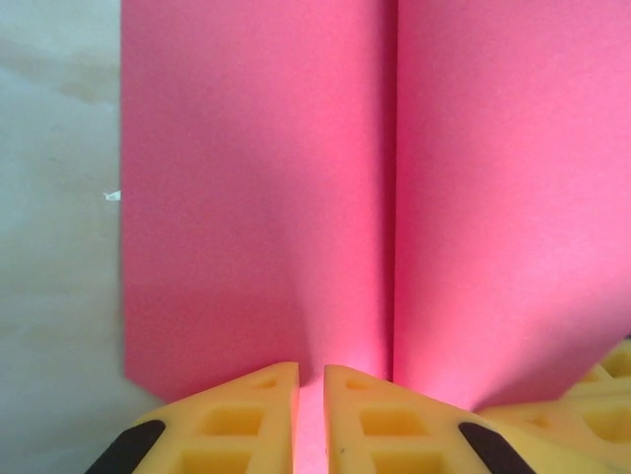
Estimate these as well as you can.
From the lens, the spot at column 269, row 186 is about 3.1 inches away.
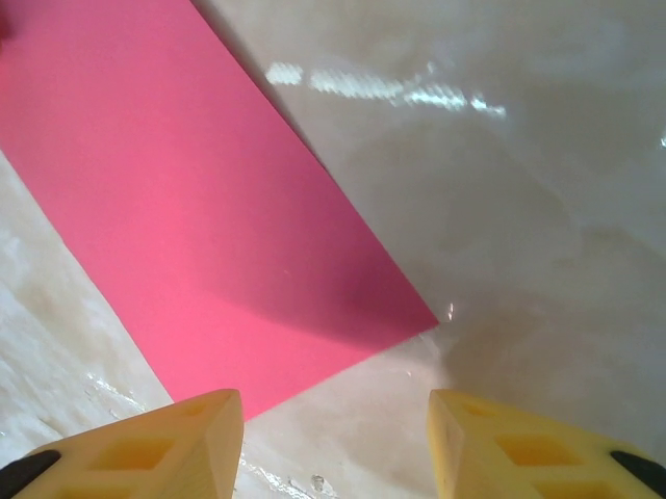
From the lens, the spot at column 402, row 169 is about 3.2 inches away.
